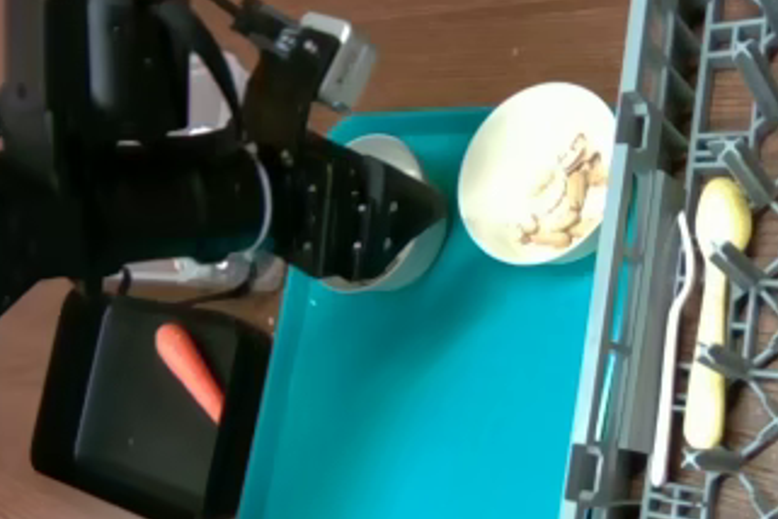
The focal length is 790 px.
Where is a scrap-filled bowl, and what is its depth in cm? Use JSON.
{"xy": [541, 146], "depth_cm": 54.1}
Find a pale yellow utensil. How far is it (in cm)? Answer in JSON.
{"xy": [725, 221], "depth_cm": 44.3}
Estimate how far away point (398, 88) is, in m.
0.645
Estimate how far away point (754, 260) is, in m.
0.458
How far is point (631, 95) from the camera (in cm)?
41.5
